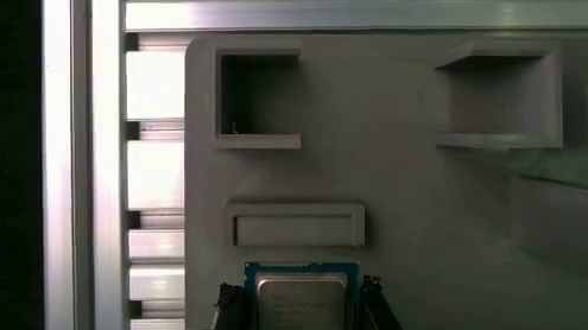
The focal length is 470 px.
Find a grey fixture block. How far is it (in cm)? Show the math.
Location: (505, 82)
Edges: (449, 93), (561, 93)
Apparent size = 561 - 449 = 112 px
Real size ≈ 4.7 cm
Distance = focal length · real size / apparent size = 470 · 4.7 / 112 = 19.7 cm
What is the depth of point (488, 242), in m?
0.20
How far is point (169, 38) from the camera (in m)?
0.21
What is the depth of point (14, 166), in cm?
104.2
